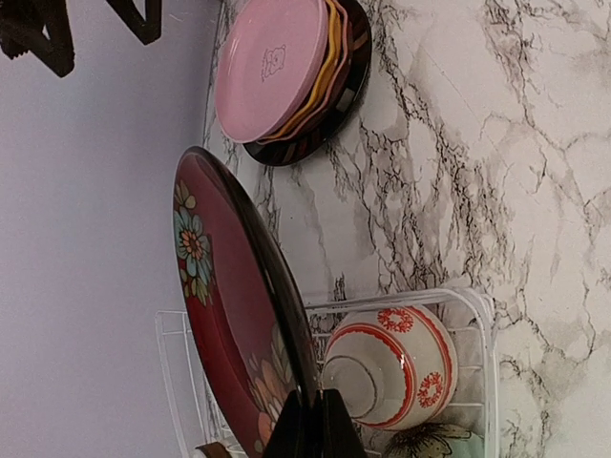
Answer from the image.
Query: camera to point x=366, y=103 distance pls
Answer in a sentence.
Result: The camera is separated from point x=366, y=103 by 29.6 cm.
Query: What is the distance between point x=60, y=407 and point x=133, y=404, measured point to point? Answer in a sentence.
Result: The vector from point x=60, y=407 to point x=133, y=404 has a length of 13.8 cm.
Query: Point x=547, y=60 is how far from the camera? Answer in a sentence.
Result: In this image, the depth of point x=547, y=60 is roughly 17.3 cm.
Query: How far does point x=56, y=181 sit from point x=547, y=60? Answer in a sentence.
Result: A straight line from point x=547, y=60 to point x=56, y=181 would be 62.1 cm long.
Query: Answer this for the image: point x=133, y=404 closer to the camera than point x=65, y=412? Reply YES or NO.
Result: NO.
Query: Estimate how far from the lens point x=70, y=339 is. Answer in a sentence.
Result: The distance from the camera to point x=70, y=339 comes out to 40.5 cm.
